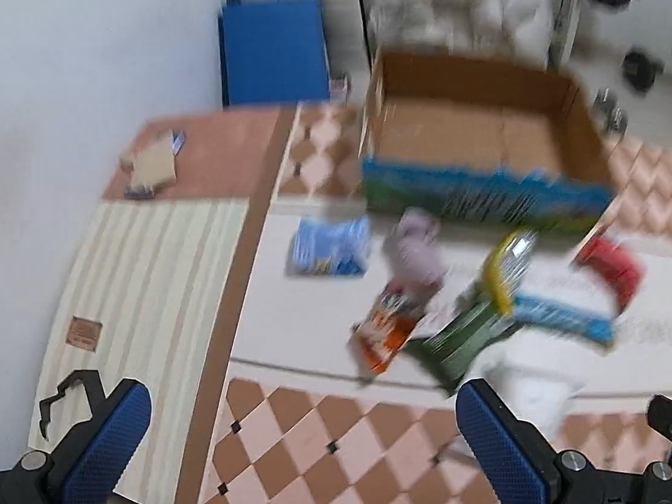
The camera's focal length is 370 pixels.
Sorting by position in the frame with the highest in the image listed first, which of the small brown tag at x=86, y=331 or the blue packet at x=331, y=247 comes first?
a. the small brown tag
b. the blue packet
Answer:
b
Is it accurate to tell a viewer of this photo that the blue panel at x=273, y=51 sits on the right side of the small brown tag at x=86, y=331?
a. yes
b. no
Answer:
a
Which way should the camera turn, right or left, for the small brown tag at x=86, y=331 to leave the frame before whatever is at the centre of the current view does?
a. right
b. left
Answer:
a
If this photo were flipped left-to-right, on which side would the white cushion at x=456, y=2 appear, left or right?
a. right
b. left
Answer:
b
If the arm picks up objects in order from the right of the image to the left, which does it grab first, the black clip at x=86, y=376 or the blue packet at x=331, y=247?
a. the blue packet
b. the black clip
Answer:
a
